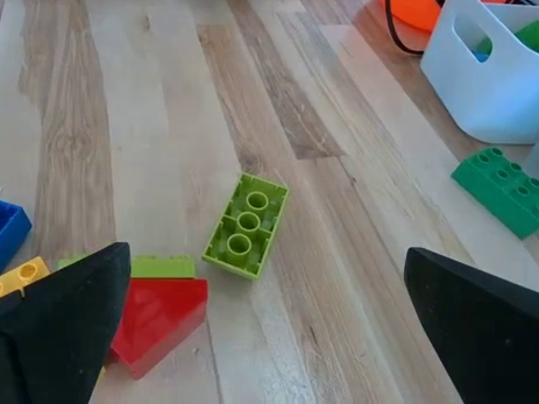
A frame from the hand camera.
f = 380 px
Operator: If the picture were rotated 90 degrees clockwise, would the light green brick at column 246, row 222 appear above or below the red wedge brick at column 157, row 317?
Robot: below
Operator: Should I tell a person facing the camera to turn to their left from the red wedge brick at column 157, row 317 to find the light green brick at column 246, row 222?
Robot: yes
